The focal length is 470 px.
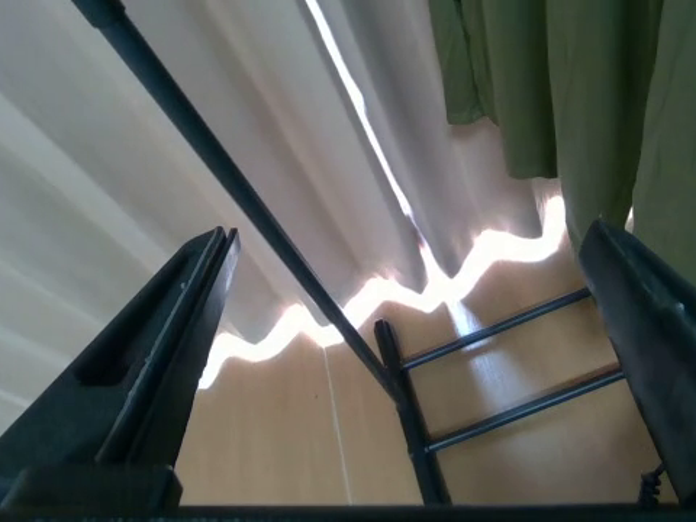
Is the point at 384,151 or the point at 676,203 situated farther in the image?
the point at 384,151

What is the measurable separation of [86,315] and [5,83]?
466 millimetres

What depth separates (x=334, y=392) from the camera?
98.7 cm

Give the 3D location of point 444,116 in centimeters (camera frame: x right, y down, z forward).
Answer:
(15.3, -22.9, 74.2)

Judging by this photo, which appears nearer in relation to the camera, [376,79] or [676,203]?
[676,203]

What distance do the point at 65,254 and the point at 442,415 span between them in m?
0.727

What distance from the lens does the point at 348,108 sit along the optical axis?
68.9 centimetres

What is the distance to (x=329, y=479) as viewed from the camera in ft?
2.897

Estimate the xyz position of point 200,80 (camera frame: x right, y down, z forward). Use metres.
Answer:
(-0.201, -0.247, 0.655)

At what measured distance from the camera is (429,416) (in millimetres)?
881

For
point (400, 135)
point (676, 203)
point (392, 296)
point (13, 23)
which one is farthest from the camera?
point (392, 296)

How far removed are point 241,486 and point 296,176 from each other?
622 mm

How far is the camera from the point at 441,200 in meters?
0.850

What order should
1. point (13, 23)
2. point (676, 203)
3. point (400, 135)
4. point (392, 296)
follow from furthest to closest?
point (392, 296), point (400, 135), point (13, 23), point (676, 203)

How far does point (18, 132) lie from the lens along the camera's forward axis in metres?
0.649

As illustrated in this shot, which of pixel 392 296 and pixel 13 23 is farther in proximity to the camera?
pixel 392 296

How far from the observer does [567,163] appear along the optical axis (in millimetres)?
429

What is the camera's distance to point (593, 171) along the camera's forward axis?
41.1 centimetres

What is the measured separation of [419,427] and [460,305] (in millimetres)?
277

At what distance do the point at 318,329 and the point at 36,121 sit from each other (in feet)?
2.128

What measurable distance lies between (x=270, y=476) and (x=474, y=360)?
46.3cm

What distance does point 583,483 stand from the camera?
2.368 ft

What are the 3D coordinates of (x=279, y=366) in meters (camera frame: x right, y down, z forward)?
(-0.155, 0.238, 1.079)
